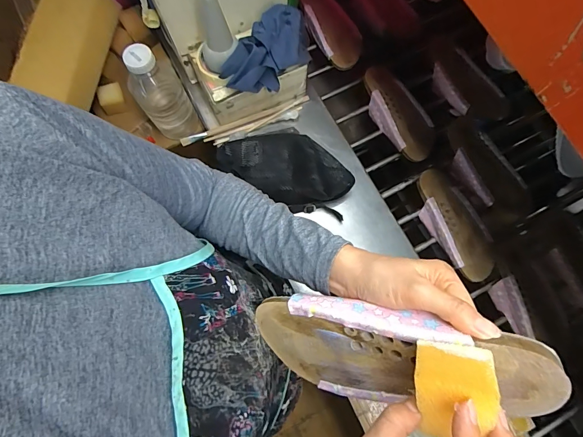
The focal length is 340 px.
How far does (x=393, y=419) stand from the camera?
222mm

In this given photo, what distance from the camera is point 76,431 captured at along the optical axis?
160 mm

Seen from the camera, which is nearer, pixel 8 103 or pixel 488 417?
pixel 8 103

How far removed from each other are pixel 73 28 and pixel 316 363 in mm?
823

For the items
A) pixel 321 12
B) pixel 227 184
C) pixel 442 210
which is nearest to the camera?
pixel 227 184

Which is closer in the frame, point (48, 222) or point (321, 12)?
point (48, 222)

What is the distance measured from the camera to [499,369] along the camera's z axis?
9.15 inches

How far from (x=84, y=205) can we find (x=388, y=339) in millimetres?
226

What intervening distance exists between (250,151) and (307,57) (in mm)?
207

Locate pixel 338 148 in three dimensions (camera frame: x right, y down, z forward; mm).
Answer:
(96, -143, 703)

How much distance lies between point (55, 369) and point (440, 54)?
89.9cm

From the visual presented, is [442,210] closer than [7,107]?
No

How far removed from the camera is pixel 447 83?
76.6cm

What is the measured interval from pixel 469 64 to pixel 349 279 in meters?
0.73

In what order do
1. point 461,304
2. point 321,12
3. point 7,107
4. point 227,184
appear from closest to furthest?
point 7,107 → point 461,304 → point 227,184 → point 321,12

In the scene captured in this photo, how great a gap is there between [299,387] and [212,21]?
2.043 feet

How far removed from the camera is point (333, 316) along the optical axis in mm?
273

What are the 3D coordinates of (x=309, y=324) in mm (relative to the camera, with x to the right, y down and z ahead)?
(15, 89, 290)

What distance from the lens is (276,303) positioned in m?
0.30

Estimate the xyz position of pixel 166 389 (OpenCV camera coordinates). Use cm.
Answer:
(-7.8, 10.7, 21.4)

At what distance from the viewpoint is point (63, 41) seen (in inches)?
29.12

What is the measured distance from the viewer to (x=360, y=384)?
0.956 feet

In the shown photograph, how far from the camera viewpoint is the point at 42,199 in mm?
177
